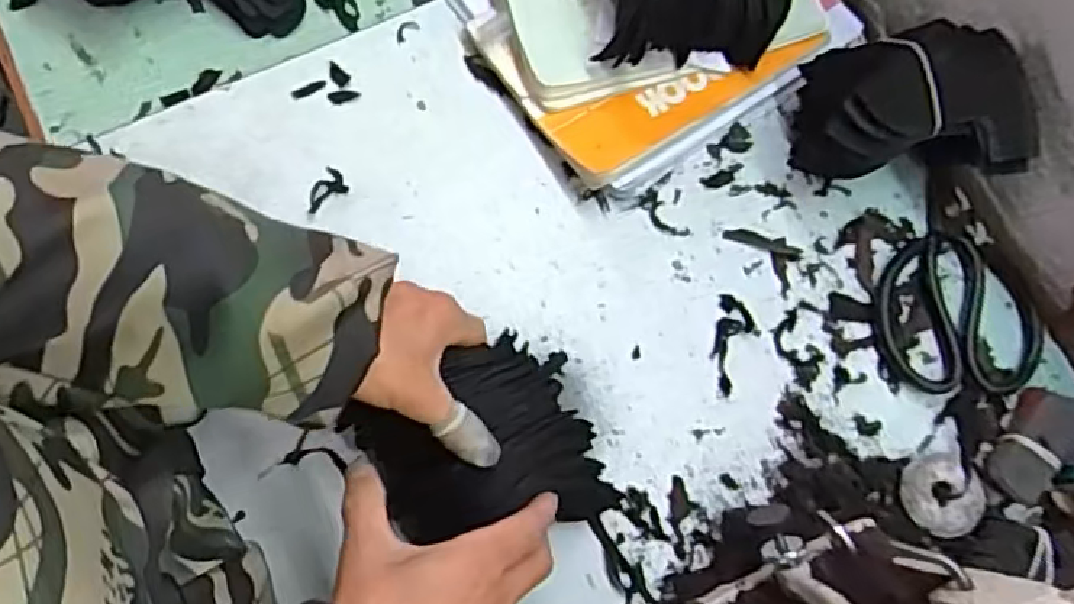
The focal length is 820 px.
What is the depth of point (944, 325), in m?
0.519
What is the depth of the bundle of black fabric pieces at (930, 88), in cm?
50.2
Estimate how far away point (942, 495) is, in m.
0.493
